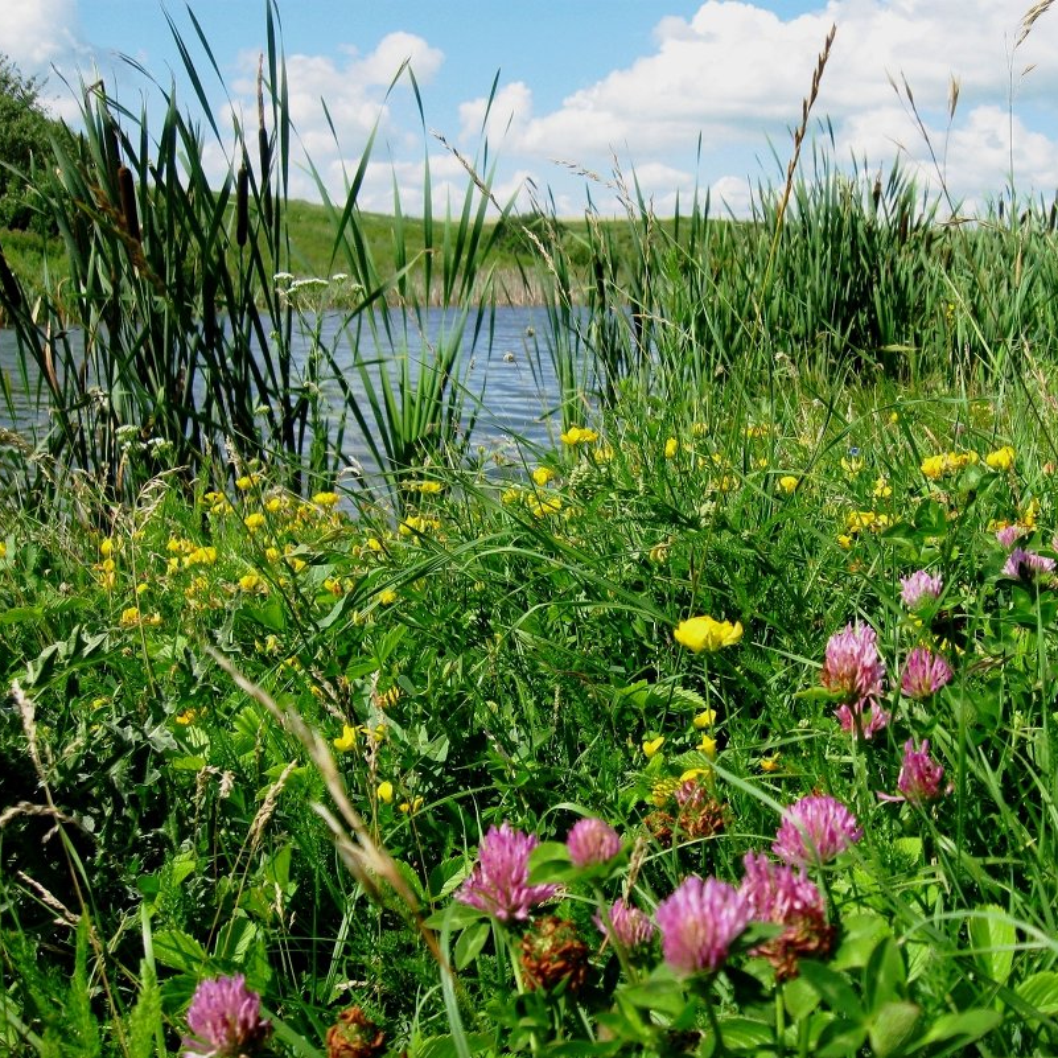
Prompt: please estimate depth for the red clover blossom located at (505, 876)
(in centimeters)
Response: roughly 44.5cm

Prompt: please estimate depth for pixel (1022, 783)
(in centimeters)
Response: roughly 59.4cm

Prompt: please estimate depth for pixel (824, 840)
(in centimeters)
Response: roughly 46.1cm

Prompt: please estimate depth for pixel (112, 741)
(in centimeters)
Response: roughly 65.0cm

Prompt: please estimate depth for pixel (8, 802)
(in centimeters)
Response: roughly 61.7cm

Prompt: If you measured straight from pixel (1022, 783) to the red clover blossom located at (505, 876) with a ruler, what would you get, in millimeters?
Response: roughly 231mm

